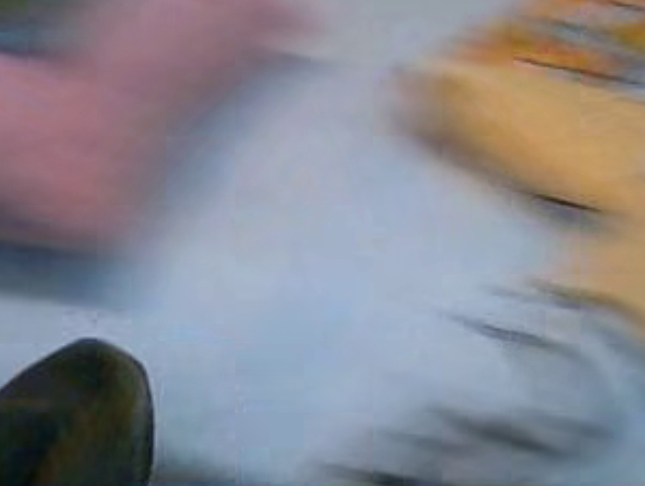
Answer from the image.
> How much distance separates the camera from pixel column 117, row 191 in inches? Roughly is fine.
20
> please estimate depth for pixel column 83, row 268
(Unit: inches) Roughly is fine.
19
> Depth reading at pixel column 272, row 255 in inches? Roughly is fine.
19
